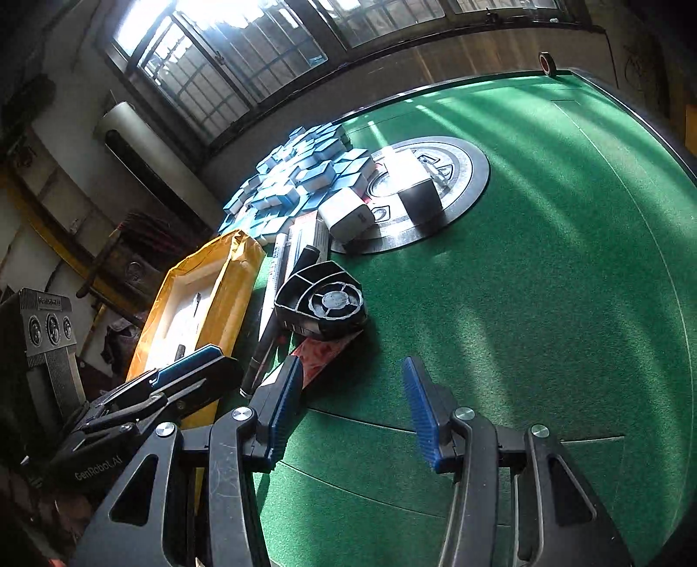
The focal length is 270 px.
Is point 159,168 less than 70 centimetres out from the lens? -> No
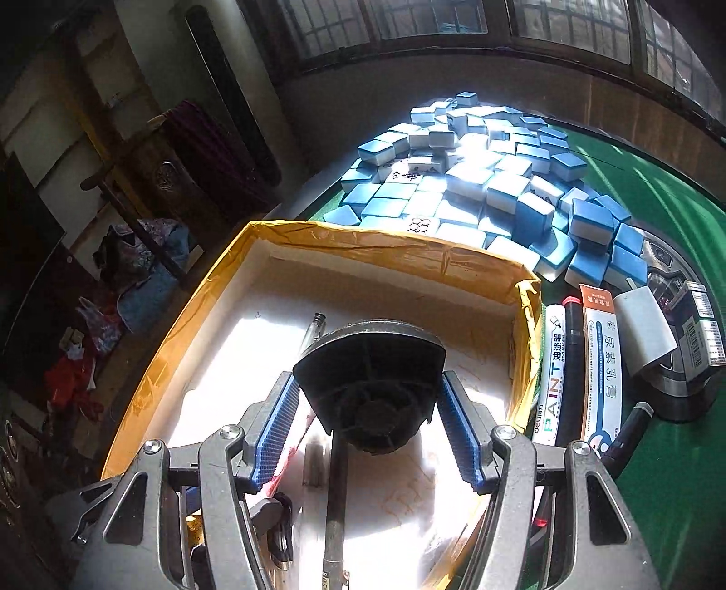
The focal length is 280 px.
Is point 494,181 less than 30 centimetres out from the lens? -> Yes
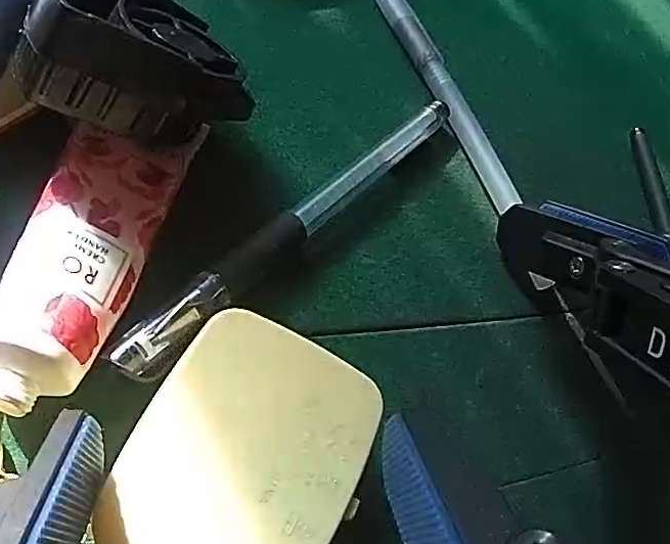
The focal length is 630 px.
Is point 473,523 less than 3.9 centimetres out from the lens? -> No
